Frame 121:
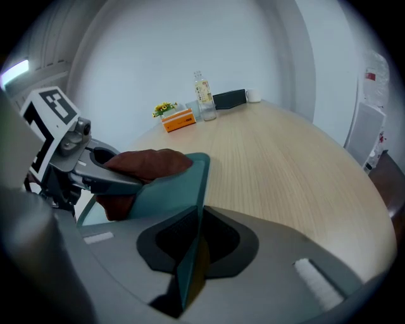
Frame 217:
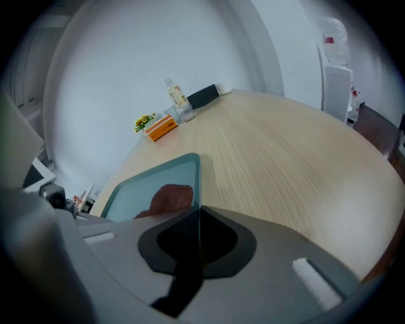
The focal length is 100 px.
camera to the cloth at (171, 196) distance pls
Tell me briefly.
The depth at the cloth at (171, 196) is 14.6cm.

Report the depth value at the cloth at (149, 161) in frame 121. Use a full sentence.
The depth at the cloth at (149, 161) in frame 121 is 13.2cm.

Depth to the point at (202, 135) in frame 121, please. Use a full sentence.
The point at (202, 135) in frame 121 appears at a camera distance of 30.9cm.

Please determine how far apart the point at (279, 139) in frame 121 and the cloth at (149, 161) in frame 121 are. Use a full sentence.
The Euclidean distance from the point at (279, 139) in frame 121 to the cloth at (149, 161) in frame 121 measures 26.7cm.

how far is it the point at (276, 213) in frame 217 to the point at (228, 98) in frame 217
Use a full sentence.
The distance from the point at (276, 213) in frame 217 to the point at (228, 98) in frame 217 is 55.4cm.

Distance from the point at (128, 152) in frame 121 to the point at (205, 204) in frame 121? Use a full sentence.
In the real scene, the point at (205, 204) in frame 121 and the point at (128, 152) in frame 121 are separated by 14.2cm, point to point.

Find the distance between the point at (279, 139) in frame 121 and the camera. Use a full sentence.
The range from the camera to the point at (279, 139) in frame 121 is 17.9cm.

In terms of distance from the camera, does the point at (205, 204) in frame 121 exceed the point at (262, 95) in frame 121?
nope

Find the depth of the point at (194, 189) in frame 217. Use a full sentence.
Along the camera's viewing axis, the point at (194, 189) in frame 217 is 14.5cm out.

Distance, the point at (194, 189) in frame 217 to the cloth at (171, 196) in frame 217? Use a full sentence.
The cloth at (171, 196) in frame 217 lies at a distance from the point at (194, 189) in frame 217 of about 4.0cm.

